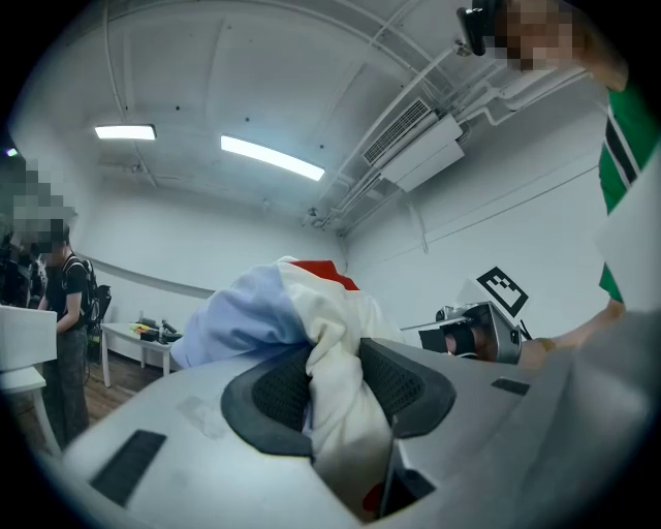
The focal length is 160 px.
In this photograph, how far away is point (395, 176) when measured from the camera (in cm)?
167.2

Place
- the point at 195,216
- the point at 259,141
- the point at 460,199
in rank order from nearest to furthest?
the point at 460,199
the point at 259,141
the point at 195,216

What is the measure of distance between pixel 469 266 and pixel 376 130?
75.46 inches

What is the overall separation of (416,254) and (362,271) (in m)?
1.11

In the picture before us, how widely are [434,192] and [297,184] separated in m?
2.04

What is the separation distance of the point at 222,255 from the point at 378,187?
2.79m

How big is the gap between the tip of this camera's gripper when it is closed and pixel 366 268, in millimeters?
2647

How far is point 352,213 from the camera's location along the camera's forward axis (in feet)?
9.69

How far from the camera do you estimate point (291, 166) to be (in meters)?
1.56

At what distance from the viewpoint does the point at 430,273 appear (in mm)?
1660

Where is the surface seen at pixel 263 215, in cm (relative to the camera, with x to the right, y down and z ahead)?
(-131.9, -91.8, 272.0)

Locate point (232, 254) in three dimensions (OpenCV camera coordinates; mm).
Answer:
(-1668, -159, 2314)

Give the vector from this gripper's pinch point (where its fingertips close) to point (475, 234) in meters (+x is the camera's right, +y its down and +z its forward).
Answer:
(1.411, -0.359, 1.137)

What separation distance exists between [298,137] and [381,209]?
67.39 inches

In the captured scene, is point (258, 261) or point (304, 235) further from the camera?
point (304, 235)

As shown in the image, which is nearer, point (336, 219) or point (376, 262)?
point (376, 262)

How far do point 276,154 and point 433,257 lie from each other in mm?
2089

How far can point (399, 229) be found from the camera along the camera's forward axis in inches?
85.82

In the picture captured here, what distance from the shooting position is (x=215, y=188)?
2.14m

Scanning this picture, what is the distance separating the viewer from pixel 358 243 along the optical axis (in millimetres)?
3012

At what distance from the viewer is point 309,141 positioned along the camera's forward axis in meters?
1.79

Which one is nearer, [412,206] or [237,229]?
[412,206]

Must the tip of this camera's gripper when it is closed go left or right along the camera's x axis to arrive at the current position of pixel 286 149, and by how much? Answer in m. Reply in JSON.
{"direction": "left", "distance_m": 0.687}

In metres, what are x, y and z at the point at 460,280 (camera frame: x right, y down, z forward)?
(1.275, 0.165, 1.338)

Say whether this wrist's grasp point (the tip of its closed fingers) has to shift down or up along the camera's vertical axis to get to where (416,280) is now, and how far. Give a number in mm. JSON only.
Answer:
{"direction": "down", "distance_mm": 147}

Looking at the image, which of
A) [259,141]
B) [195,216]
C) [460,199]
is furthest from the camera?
[195,216]

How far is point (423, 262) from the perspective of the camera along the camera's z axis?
69.05 inches
